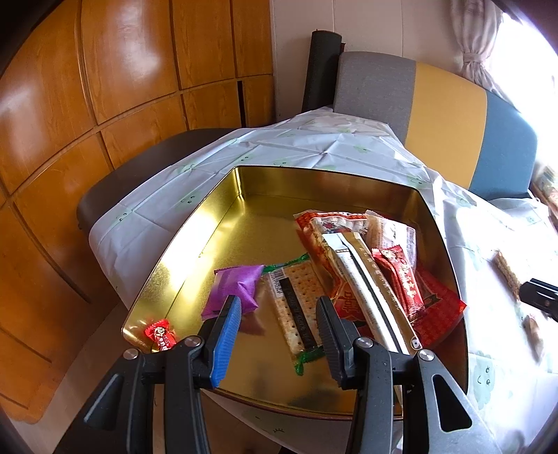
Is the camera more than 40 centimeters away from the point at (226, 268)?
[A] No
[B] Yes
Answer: A
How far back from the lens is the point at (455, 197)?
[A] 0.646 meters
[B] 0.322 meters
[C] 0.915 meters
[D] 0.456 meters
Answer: B
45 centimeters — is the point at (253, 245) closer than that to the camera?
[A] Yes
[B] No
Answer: A
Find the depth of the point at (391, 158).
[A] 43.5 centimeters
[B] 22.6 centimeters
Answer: A
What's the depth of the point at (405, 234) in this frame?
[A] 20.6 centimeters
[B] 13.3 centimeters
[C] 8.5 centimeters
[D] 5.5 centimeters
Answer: A
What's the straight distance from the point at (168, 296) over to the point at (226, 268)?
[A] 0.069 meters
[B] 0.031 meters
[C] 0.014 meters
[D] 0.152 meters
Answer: A
